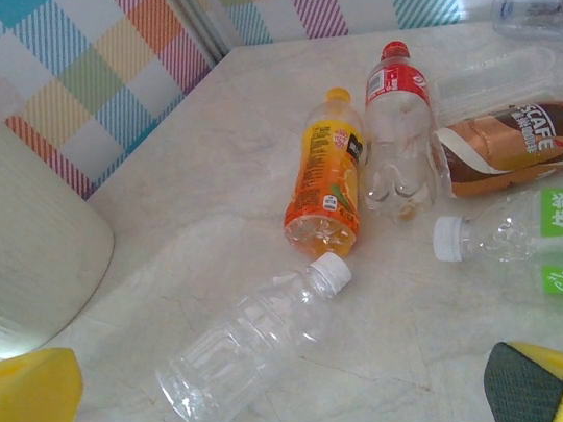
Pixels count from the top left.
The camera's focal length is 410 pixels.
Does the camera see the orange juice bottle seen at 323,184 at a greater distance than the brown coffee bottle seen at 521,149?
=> Yes
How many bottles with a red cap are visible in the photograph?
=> There is one bottle with a red cap.
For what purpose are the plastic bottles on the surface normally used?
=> Holding beverages
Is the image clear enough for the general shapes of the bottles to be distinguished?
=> Yes, the image is clear enough for the shapes of the bottles to be distinguished.
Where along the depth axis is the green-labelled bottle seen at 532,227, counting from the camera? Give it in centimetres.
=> 24.5 cm
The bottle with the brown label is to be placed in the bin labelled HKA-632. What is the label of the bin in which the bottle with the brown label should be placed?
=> The bottle should be placed in the bin labelled HKA-632.
